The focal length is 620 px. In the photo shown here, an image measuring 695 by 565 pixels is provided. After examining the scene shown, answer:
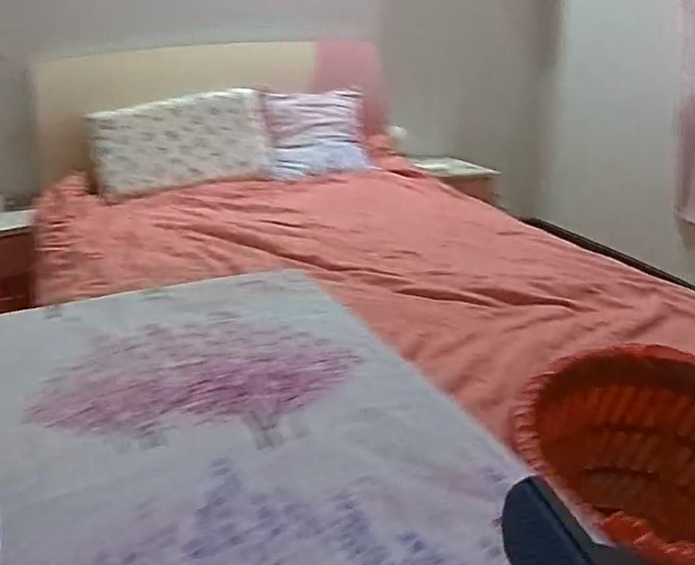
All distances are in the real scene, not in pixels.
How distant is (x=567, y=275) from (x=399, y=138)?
151.1 centimetres

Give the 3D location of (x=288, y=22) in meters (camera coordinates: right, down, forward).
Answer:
(-0.225, -1.122, 2.477)

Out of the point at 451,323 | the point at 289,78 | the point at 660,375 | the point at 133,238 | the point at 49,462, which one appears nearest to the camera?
the point at 49,462

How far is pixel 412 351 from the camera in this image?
106.0cm

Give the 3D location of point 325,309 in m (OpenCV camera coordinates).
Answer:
(-0.021, 0.026, 0.581)

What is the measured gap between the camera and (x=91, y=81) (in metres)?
2.111

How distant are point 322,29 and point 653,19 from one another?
1.590m

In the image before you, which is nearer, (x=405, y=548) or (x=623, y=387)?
(x=405, y=548)

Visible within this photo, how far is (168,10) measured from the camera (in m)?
2.234

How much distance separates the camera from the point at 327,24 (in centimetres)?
256.0

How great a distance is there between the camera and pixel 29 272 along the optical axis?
1929 millimetres

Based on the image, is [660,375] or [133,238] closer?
[660,375]

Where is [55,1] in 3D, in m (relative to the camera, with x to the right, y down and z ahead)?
(-1.084, -1.120, 2.013)

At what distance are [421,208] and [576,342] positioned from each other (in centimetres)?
98.6

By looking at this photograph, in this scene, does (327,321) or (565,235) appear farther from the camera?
(565,235)

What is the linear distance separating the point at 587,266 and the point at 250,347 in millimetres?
1227

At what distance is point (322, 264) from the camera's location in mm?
1491

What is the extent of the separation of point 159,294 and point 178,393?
0.206m

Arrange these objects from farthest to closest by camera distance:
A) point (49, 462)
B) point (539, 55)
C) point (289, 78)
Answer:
point (539, 55), point (289, 78), point (49, 462)

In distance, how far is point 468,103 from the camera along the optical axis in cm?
302.9

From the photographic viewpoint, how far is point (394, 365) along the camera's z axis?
47.6 centimetres

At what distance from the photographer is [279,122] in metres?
2.392

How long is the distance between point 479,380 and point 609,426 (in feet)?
1.338
